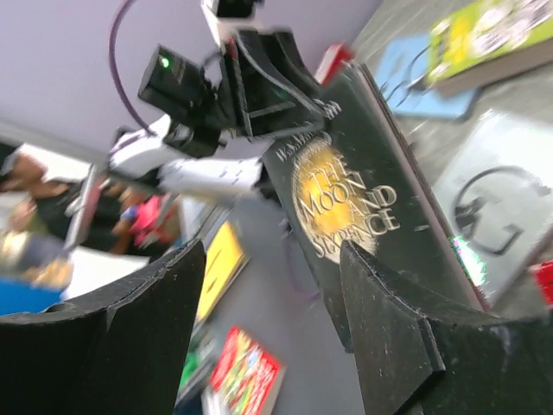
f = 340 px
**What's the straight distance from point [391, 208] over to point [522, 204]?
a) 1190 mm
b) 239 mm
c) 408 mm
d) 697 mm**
b

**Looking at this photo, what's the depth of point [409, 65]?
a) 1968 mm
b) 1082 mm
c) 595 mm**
c

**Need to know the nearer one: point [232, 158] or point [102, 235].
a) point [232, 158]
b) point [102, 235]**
a

